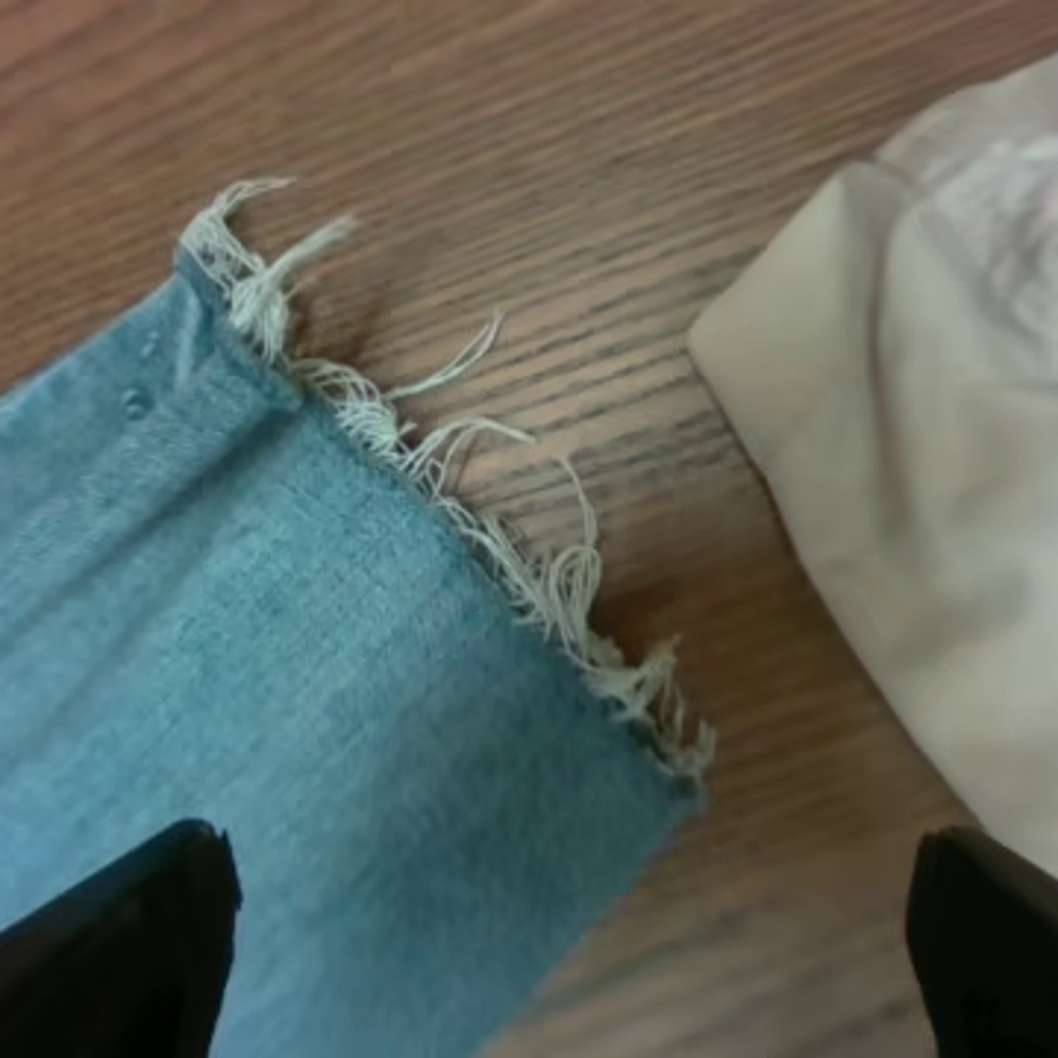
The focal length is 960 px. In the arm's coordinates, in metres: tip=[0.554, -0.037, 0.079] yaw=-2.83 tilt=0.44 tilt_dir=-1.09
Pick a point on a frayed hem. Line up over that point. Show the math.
Frayed hem: at (551, 583)
Going straight down, the gripper lands at: (606, 713)
Offset right in the picture ≈ -0.011 m
Offset up in the picture ≈ 0.025 m
Picture right, in the arm's axes = (cos(yaw), sin(yaw)) = (cos(-2.83), sin(-2.83)) = (-0.952, -0.307)
Picture up, in the arm's axes = (-sin(yaw), cos(yaw)) = (0.307, -0.952)
Move = offset right × picture right + offset up × picture up = -0.011 × (-0.952, -0.307) + 0.025 × (0.307, -0.952) = (0.018, -0.020) m
New position = tip + move = (0.554, -0.037) + (0.018, -0.020) = (0.572, -0.057) m
Length of the move = √(0.018² + (-0.020)²) = 0.027 m
Lined up to begin with (within 0.02 m)? 0.027 ≥ 0.02, so no
